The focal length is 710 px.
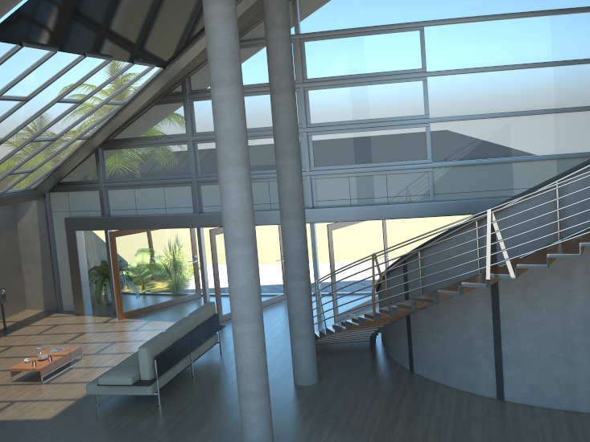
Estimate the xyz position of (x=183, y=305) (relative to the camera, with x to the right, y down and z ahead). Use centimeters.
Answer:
(-261, 198, 1689)

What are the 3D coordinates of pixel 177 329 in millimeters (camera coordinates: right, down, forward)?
(-1834, 1704, 11312)

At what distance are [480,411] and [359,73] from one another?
23.8 ft

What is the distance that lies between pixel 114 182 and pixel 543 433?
1087 cm

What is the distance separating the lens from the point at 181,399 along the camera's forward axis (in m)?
10.8

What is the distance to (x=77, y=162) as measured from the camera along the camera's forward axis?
16055 millimetres

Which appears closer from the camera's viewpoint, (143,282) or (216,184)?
(216,184)

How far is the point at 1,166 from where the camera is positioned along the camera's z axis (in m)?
13.7

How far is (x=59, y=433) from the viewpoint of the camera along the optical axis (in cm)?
988

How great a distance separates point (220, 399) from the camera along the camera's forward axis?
1061cm

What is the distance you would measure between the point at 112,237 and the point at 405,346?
7560 millimetres

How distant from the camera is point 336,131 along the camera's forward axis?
46.7ft

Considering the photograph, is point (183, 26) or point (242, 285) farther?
point (183, 26)

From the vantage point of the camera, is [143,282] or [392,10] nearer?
[392,10]

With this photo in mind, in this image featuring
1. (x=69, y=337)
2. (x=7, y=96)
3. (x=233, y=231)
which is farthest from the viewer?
(x=69, y=337)

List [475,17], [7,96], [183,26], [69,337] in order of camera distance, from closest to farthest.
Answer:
[7,96] < [183,26] < [475,17] < [69,337]

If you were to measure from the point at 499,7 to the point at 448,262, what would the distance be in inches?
239

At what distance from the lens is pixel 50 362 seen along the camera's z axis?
486 inches

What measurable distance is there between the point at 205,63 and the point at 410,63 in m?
4.23

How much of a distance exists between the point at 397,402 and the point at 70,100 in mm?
7431

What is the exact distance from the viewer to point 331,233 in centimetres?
1409

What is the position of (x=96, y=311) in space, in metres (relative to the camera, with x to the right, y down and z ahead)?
(-4.67, 2.12, 17.07)

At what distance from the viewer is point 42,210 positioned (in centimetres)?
1724
